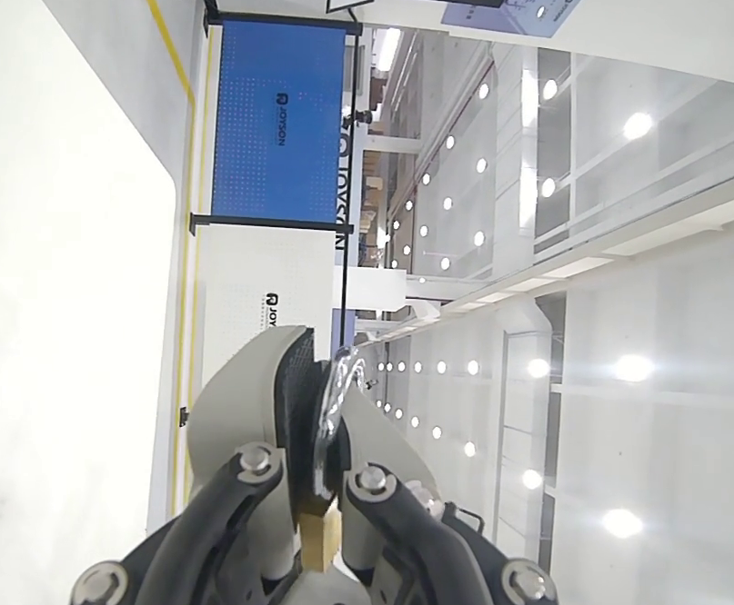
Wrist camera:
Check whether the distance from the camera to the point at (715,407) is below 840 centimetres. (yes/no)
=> yes
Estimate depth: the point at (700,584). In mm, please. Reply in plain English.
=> Seen from the camera, the point at (700,584) lies at a depth of 5279 millimetres.
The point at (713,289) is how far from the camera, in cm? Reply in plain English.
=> The camera is separated from the point at (713,289) by 616.9 centimetres.
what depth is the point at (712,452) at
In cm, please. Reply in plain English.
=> From the lens, the point at (712,452) is about 564.7 centimetres away.
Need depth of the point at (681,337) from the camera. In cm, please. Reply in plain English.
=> The point at (681,337) lies at roughly 644.2 centimetres from the camera.
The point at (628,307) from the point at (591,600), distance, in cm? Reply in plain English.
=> distance from the point at (628,307) to the point at (591,600) is roughly 468.6 centimetres
